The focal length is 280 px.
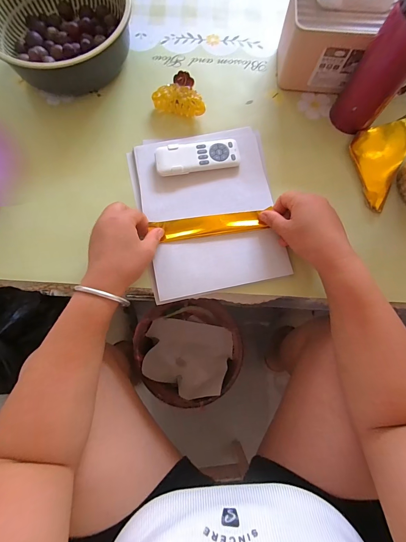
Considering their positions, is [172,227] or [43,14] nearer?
[172,227]

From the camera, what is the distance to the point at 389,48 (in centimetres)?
32.2

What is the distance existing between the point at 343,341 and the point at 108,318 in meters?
0.279

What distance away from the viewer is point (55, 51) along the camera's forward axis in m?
0.446

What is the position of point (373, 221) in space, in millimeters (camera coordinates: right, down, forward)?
(255, -75, 416)

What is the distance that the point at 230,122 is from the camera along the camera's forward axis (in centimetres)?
44.6

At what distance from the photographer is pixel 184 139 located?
1.413 ft

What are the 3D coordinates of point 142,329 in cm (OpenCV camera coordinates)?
(-13.3, 12.7, 61.4)

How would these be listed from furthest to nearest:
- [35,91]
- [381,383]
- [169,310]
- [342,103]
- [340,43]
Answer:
1. [169,310]
2. [35,91]
3. [342,103]
4. [340,43]
5. [381,383]

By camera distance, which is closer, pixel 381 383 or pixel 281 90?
pixel 381 383

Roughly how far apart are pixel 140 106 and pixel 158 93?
1.60 inches

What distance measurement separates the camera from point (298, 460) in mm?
410

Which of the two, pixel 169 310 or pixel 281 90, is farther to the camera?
pixel 169 310

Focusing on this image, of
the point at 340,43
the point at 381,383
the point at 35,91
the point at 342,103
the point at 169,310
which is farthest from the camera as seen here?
the point at 169,310

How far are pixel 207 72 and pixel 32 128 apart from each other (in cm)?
30.4

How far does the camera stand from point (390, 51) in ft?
1.059

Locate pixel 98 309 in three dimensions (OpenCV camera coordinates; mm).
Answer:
(-119, 42, 316)

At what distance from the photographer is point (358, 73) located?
14.69 inches

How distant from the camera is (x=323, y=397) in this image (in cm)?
39.4

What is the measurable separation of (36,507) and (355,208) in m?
0.516

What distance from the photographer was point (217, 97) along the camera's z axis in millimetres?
457

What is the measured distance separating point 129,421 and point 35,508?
0.159 m

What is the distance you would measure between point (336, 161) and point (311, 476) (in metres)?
0.451
